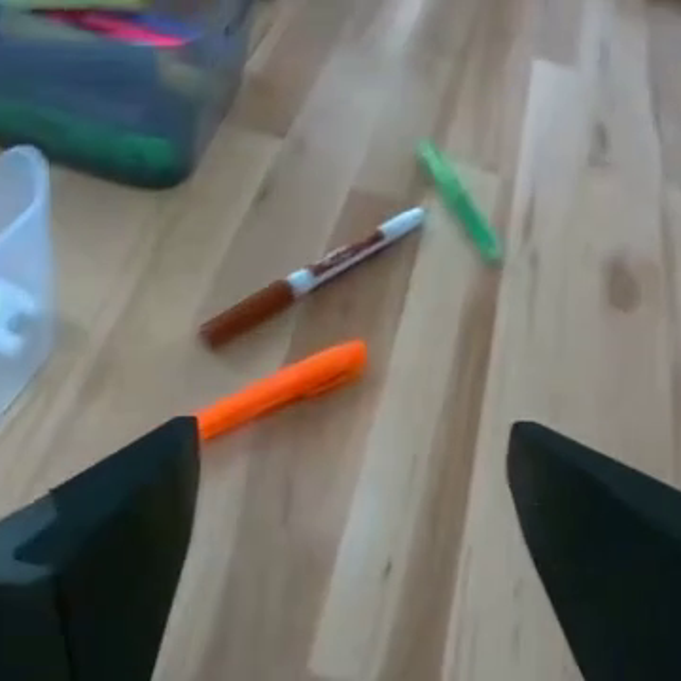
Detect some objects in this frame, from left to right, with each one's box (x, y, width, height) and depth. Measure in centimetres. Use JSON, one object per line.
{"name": "orange marker", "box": [195, 340, 172, 103], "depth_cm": 25.5}
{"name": "brown marker", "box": [199, 208, 227, 140], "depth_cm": 27.1}
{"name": "light green marker", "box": [416, 140, 87, 123], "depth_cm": 33.6}

